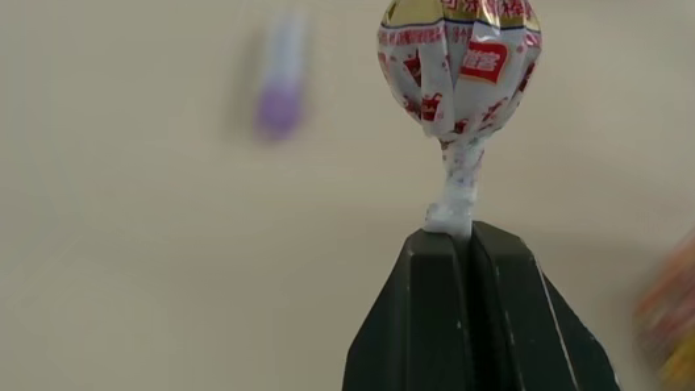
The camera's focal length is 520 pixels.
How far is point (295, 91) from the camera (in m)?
0.324
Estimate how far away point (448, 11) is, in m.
0.091
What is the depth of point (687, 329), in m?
0.218
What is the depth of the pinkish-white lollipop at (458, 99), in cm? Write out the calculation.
Physical span: about 2.5 cm
Endpoints: (383, 71), (509, 119)
Apparent span = sqrt((509 - 383)^2 + (119 - 71)^2) = 135 px
Depth = focal length * physical span / apparent span = 520 * 2.5 / 135 = 9.6 cm
